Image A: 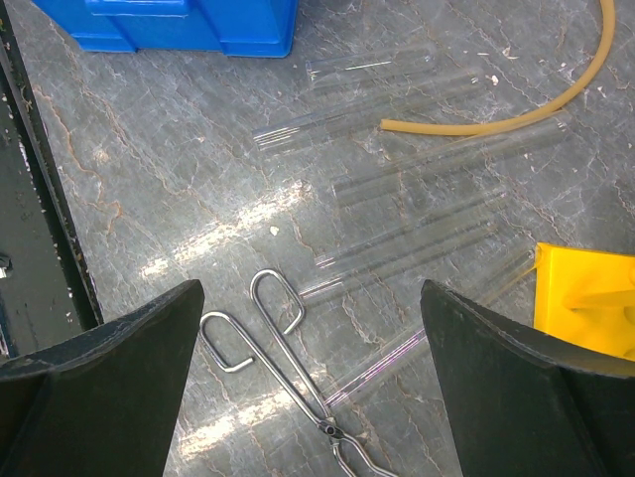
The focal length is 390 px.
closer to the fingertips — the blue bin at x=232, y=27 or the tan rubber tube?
The tan rubber tube

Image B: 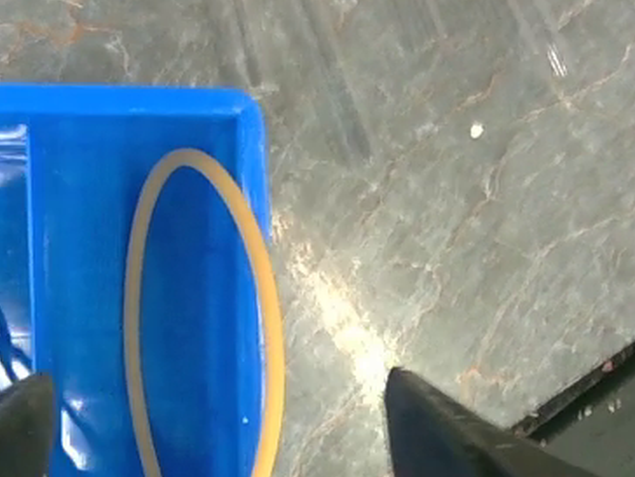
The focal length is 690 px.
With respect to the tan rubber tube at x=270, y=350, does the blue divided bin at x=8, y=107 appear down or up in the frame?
Up

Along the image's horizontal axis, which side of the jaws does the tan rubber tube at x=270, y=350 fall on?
Right

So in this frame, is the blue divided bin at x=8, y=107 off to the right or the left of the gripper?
Left

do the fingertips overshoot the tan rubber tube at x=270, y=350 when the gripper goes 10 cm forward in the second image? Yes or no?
Yes

